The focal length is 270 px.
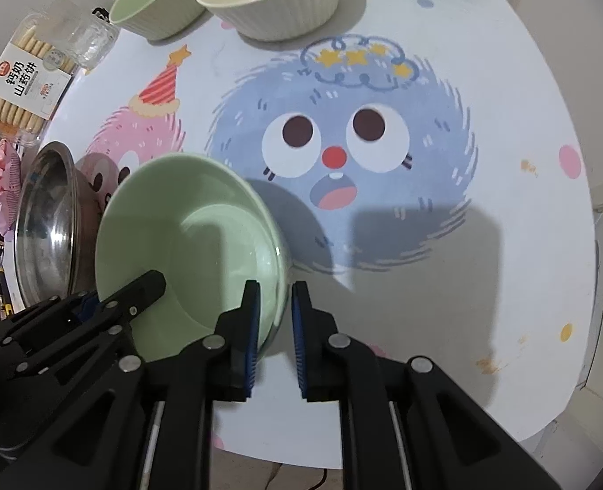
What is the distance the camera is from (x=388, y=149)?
0.152m

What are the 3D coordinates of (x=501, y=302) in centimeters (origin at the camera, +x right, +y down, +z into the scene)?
(12.5, 3.8, 13.3)

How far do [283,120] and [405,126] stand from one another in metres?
0.081

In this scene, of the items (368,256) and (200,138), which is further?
(200,138)

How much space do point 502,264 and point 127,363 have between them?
0.189 m

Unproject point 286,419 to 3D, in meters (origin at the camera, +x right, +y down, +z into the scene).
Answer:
(-0.007, 0.124, 0.164)

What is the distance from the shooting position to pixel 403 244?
149 mm

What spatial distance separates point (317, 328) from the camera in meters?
0.091

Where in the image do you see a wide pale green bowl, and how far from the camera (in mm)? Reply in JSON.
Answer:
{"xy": [197, 225], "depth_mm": 171}

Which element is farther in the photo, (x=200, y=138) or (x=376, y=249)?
(x=200, y=138)

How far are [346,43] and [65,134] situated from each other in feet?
1.229

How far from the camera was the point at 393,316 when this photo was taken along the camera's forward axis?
15.0 cm

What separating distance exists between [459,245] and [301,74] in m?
0.155

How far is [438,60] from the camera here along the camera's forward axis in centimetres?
14.2

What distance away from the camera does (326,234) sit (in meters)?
0.161

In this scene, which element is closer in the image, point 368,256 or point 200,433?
point 200,433

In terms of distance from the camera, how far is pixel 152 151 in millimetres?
197

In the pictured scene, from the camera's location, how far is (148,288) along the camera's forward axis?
0.483 feet

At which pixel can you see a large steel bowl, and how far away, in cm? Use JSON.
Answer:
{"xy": [47, 217], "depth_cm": 21.7}
